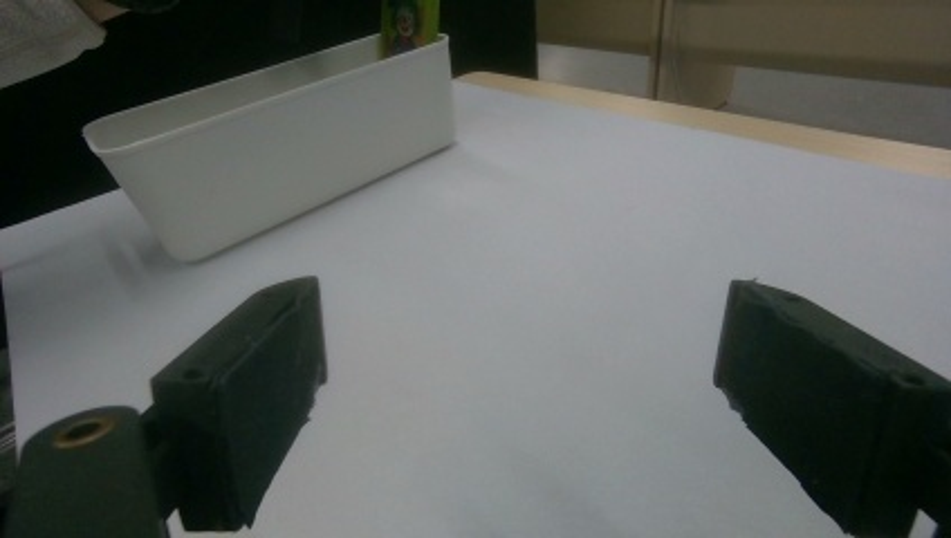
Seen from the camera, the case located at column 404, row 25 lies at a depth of 422 mm.
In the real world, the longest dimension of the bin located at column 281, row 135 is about 257 mm.
